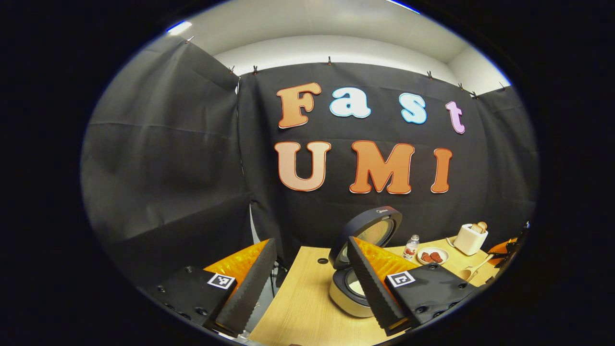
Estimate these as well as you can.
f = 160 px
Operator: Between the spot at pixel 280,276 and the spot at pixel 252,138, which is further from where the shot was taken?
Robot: the spot at pixel 280,276
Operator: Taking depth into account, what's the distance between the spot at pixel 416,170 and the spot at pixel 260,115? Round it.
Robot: The distance is about 103 cm.
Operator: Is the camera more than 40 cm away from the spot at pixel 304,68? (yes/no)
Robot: Yes
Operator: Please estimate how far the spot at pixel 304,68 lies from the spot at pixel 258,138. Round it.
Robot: Somewhere around 62 cm.
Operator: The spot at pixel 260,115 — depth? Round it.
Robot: About 90 cm.
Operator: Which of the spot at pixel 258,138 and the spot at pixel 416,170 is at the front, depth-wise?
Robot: I'd say the spot at pixel 416,170.
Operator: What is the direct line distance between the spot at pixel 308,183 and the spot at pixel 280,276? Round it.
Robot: Best guess: 103 cm.
